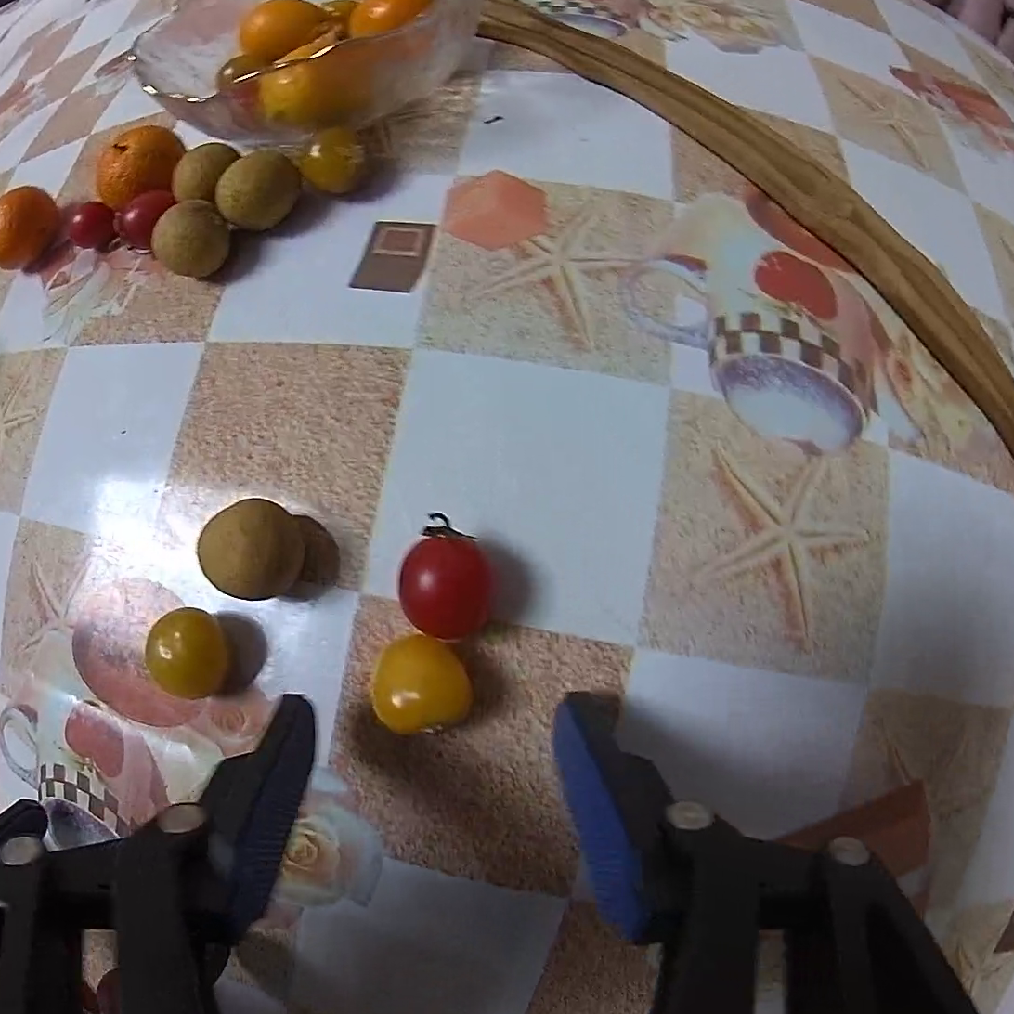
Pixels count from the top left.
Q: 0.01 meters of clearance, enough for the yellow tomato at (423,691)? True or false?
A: false
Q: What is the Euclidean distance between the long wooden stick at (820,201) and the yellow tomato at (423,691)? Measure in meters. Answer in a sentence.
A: The distance of the long wooden stick at (820,201) from the yellow tomato at (423,691) is about 0.178 meters.
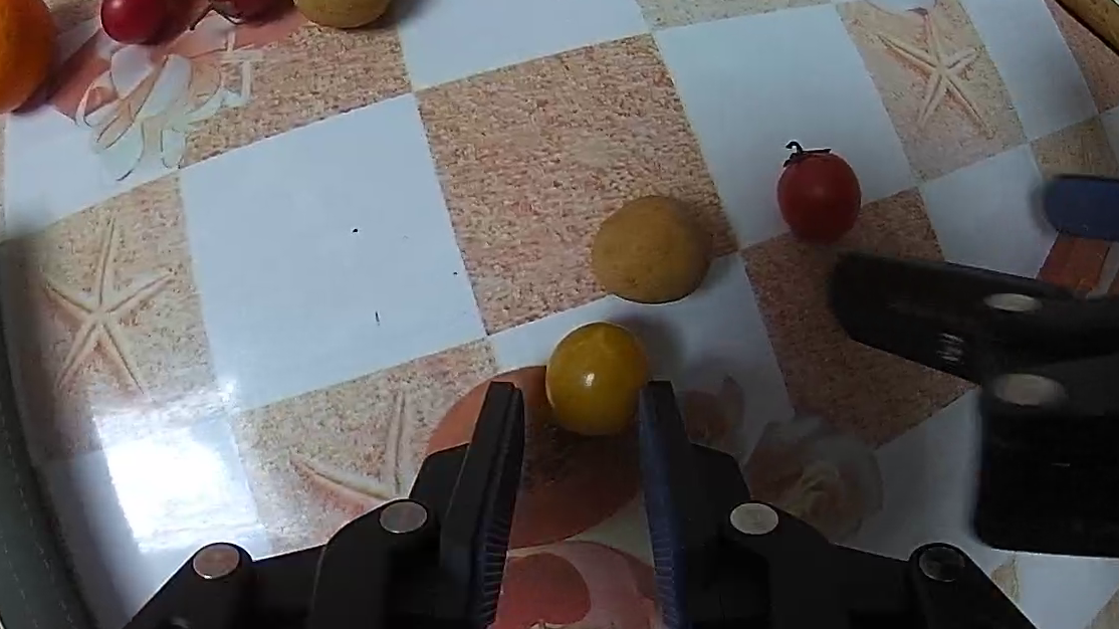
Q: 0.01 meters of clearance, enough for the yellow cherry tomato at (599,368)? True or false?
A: false
